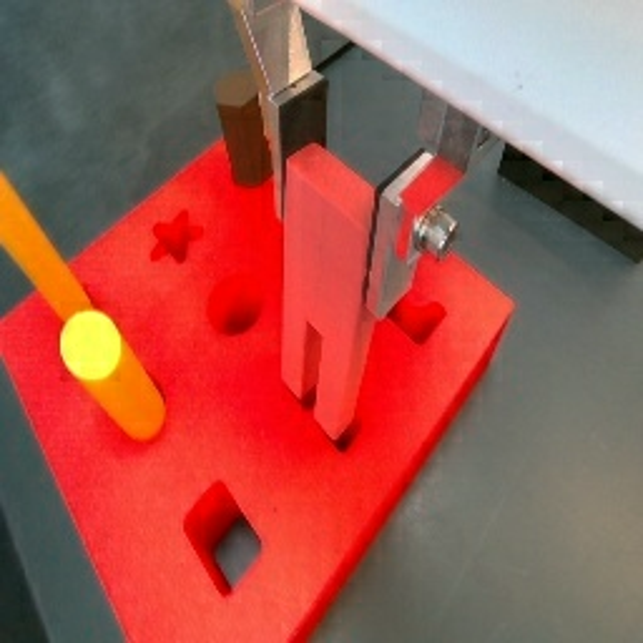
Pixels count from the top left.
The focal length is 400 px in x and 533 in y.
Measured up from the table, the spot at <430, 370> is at 5.0 cm.
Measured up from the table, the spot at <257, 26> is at 18.5 cm.
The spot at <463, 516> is 0.0 cm above the table.
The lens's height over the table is 24.0 cm.
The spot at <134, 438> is 5.3 cm above the table.
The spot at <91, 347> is 9.9 cm above the table.
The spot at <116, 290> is 4.9 cm above the table.
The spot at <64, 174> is 4.1 cm above the table.
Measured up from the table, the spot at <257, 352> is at 5.0 cm.
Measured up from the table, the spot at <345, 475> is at 4.9 cm.
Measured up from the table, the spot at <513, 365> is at 0.0 cm.
